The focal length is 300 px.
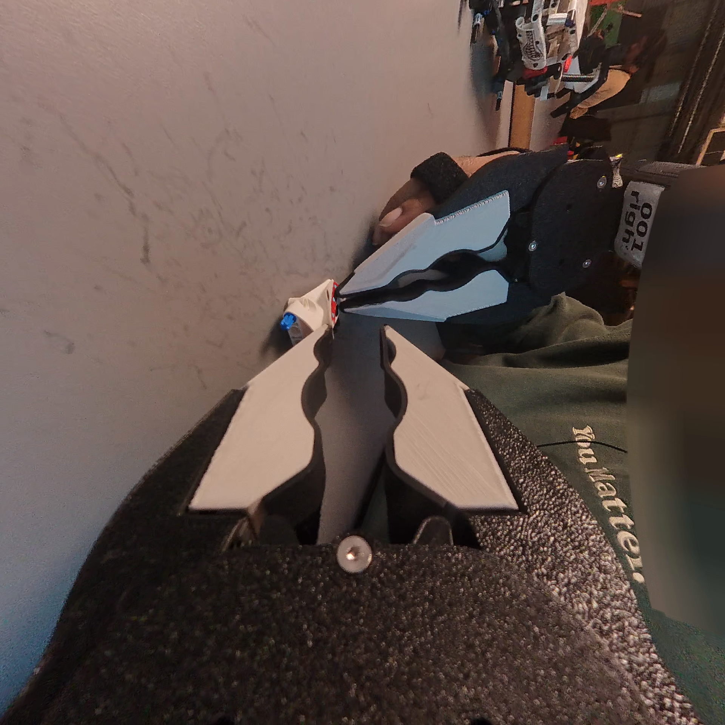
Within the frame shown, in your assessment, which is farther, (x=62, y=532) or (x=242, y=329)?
(x=242, y=329)

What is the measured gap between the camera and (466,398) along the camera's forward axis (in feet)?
0.30

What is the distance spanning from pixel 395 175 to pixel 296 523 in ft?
0.76

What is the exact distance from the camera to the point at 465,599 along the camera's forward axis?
0.05 m

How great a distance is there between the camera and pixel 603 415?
11.09 inches

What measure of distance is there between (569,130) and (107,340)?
3650 millimetres

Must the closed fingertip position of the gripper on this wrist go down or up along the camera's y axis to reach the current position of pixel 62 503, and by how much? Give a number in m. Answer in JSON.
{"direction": "down", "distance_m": 0.056}

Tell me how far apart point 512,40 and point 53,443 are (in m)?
0.52

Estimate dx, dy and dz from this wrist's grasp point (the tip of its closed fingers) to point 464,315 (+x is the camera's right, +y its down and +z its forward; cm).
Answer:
(6.3, -1.4, 3.6)

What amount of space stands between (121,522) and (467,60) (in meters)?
0.43

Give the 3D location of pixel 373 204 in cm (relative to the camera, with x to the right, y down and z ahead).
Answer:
(0.7, -10.6, 20.4)

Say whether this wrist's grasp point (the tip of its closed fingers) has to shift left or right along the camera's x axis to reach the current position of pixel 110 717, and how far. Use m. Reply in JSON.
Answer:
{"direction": "left", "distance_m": 0.030}

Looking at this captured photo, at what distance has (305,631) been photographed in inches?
1.72

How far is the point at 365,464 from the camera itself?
0.27 meters

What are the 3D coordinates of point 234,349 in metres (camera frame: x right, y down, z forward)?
(-0.055, -0.006, 0.132)

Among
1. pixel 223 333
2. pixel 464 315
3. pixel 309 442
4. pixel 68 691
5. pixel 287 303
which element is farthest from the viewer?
pixel 464 315

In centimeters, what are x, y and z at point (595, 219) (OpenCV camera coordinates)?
(13.0, -8.0, 17.0)

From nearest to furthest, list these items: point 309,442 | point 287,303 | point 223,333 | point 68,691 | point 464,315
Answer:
point 68,691
point 309,442
point 223,333
point 287,303
point 464,315

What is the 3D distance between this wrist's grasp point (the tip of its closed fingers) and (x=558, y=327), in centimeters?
33.9

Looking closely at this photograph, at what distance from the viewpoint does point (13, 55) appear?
0.07 meters

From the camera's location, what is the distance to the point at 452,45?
0.26 meters

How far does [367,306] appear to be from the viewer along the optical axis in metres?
0.17

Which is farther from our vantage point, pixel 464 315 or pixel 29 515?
pixel 464 315

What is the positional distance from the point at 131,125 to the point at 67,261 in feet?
0.14

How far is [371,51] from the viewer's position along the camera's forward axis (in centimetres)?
17.4

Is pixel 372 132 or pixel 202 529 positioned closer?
pixel 202 529

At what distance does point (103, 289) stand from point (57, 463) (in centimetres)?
5.2
